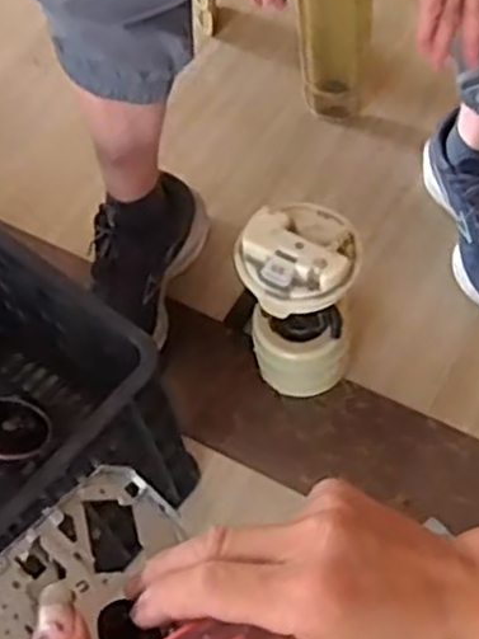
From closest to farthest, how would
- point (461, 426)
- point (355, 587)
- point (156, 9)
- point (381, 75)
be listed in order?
point (355, 587) < point (156, 9) < point (461, 426) < point (381, 75)

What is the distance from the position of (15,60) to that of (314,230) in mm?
712

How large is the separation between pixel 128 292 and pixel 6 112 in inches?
18.04

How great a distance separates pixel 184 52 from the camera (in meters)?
0.766

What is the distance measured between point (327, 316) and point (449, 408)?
0.690ft

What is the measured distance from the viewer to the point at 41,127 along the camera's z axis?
123.8cm

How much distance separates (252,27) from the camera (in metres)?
1.256

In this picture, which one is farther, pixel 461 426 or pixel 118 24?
pixel 461 426

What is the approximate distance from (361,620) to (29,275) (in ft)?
1.744

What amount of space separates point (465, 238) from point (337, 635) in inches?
29.04

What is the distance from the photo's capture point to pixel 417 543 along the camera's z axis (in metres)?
0.338

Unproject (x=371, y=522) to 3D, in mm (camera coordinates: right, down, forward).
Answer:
(55, 85, 334)

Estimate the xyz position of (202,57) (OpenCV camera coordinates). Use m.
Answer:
(-0.051, -0.390, 1.256)

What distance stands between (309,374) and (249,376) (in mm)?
91

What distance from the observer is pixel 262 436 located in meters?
0.940

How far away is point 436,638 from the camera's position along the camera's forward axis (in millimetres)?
326

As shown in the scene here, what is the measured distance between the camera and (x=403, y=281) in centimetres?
102.7

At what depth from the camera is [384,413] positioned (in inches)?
36.52

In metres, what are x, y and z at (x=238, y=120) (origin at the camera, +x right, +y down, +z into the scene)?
(0.001, -0.295, 1.240)

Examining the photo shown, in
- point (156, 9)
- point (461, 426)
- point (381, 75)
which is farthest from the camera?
point (381, 75)

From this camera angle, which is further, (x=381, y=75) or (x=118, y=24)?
(x=381, y=75)

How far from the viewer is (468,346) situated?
0.975m
